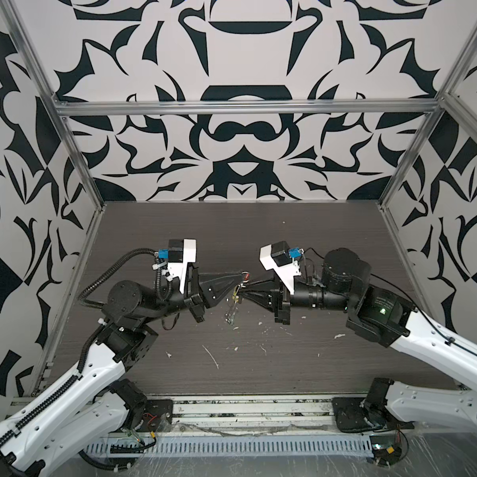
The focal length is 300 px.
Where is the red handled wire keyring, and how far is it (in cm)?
(253, 328), 89.7 cm
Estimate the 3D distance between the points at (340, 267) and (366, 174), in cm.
87.6
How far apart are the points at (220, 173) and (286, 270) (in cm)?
74.1
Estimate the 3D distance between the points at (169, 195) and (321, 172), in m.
0.62
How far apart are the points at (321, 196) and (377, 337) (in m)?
0.88
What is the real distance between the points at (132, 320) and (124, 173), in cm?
80.0
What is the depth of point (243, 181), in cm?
118.4
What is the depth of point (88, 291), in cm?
41.4
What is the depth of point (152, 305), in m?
0.51
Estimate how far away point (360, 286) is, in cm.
45.9
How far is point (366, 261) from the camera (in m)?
0.46
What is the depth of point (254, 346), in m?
0.87
